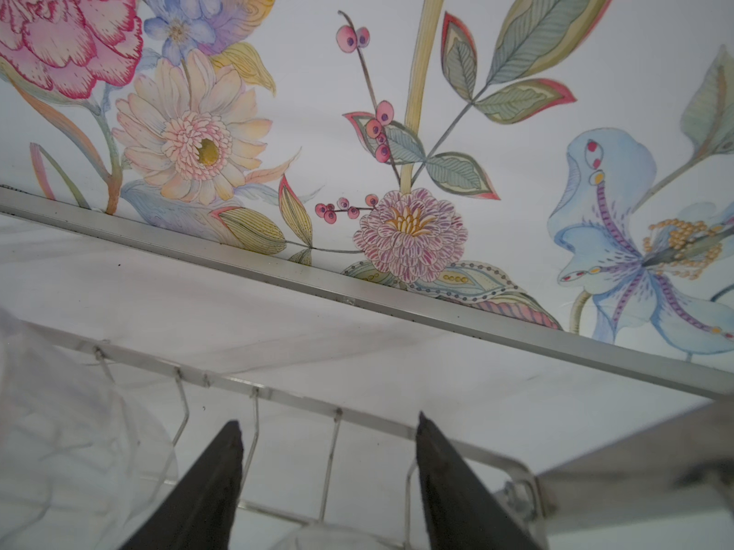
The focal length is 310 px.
Comparing the point at (73, 130) and the point at (690, 443), the smaller distance from the camera belongs to the point at (690, 443).
Comparing how far the point at (593, 489) and the point at (57, 257) are from the camera, the farther is the point at (57, 257).
In this image, the depth of the point at (455, 327) is roughly 26.6 centimeters.
The depth of the point at (306, 90) is 20.1 centimeters.
A straight line from the point at (57, 257) to the point at (593, 489) would be 34.5 centimeters long.
